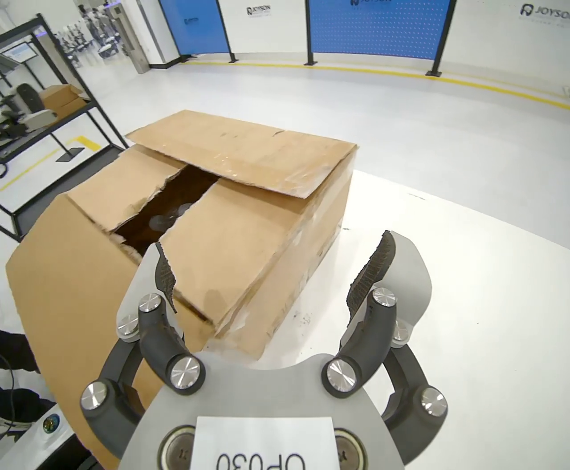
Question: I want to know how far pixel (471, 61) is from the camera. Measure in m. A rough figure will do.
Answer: 1.8

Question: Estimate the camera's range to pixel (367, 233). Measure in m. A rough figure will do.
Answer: 0.3

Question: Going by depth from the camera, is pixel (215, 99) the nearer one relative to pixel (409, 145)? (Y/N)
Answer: N

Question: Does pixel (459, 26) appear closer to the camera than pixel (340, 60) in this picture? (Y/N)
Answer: Y

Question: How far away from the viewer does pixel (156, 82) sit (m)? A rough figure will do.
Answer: 3.2

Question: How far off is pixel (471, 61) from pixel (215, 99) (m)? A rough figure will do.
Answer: 2.7

